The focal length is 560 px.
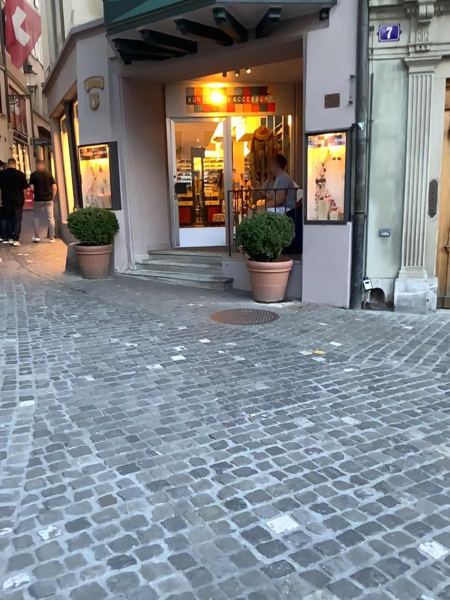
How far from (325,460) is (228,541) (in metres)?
0.83

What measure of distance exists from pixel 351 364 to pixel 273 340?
0.85 m

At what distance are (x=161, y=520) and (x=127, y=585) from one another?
39 cm

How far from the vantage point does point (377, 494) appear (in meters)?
2.42

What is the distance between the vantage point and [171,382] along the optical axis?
12.5 ft

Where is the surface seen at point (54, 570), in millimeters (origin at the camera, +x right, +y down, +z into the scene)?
(-590, 934, 1910)

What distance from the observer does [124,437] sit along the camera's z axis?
2973 mm

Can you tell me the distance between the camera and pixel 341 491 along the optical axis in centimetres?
244

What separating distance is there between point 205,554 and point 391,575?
64 cm

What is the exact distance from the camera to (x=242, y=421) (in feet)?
10.5

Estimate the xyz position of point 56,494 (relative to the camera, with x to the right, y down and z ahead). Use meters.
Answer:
(-0.73, 0.84, 2.39)

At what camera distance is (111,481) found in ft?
8.22

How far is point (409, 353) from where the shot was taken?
4.63m

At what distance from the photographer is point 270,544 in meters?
2.05

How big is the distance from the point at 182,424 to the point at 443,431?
1.46m

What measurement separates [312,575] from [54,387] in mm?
2341

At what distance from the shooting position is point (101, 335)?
195 inches

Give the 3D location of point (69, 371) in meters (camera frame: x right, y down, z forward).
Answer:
(-1.12, 0.52, 4.00)
